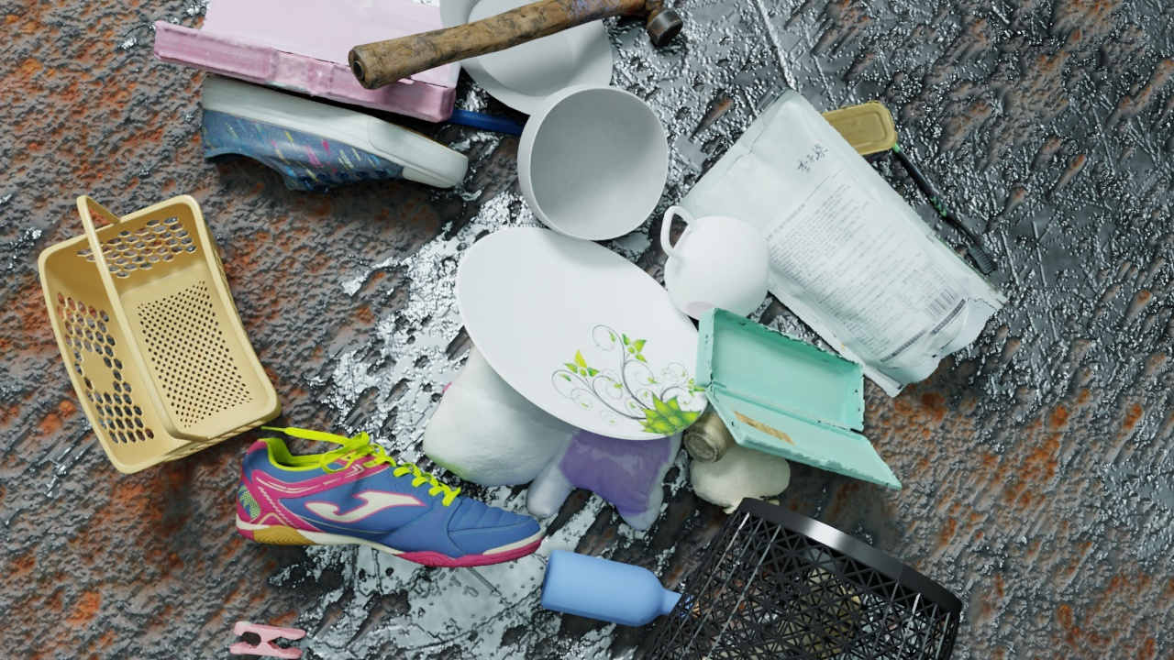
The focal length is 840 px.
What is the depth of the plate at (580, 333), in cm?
69.0
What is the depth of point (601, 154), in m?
0.708
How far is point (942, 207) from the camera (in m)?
0.808
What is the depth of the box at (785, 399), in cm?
69.6
